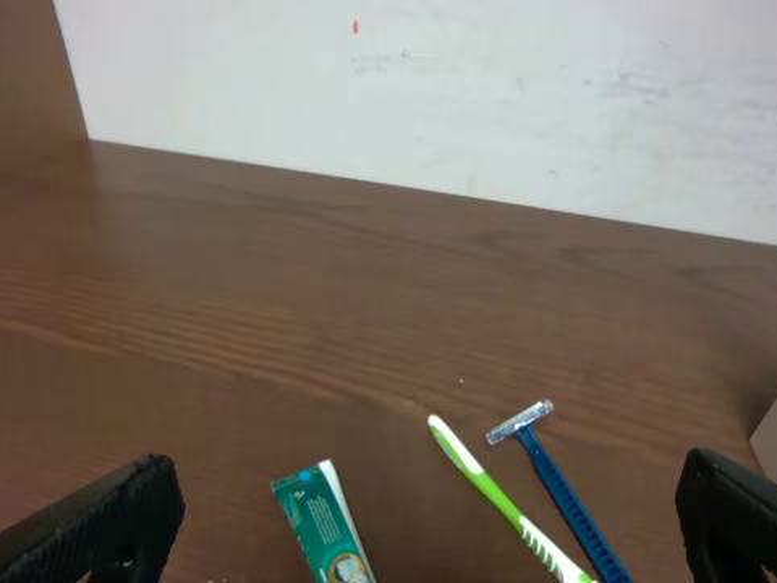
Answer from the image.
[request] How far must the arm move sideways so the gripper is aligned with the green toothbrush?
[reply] Right: 64 millimetres.
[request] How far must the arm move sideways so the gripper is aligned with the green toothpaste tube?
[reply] Left: 53 millimetres.
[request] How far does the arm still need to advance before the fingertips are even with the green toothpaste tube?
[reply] Roughly 121 millimetres.
